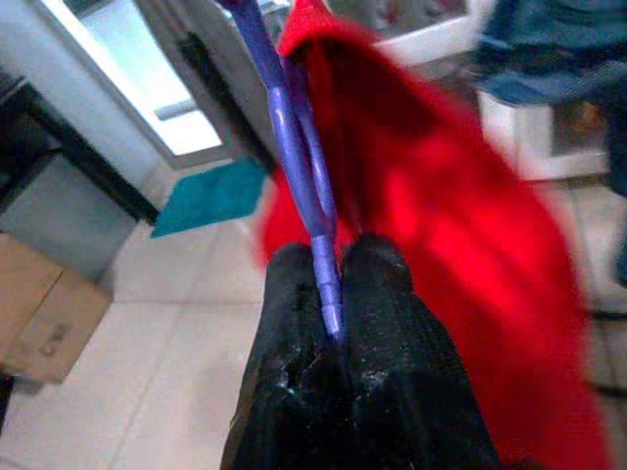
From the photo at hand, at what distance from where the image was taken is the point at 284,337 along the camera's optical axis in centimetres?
6.4

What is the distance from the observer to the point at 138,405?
1010 mm

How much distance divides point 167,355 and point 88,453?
0.285 meters

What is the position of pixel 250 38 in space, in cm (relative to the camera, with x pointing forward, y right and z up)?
(6.6, -1.1, 3.2)

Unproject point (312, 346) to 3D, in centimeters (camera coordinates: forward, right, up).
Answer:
(6.4, -0.1, -1.9)

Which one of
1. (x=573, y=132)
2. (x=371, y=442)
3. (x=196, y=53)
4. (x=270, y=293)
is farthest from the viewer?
(x=573, y=132)

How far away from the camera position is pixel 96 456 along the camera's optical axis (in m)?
0.966

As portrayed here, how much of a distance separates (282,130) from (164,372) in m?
1.121

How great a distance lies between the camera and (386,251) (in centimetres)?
7.9

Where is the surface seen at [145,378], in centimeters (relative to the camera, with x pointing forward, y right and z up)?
(105.6, -46.2, -40.0)

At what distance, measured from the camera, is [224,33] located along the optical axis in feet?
3.346

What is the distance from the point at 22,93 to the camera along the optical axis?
3.701 ft

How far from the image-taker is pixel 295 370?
0.060 metres

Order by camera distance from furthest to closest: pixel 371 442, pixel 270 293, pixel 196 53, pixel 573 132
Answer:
1. pixel 573 132
2. pixel 196 53
3. pixel 270 293
4. pixel 371 442

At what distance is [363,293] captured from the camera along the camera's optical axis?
0.224 ft

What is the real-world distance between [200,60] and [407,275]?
0.446 metres

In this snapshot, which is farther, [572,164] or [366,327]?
[572,164]

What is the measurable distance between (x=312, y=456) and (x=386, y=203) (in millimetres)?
101

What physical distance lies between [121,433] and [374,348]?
115.5 centimetres

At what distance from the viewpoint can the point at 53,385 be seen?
1179mm

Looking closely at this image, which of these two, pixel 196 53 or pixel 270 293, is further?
pixel 196 53

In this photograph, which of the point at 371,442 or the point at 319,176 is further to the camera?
the point at 319,176
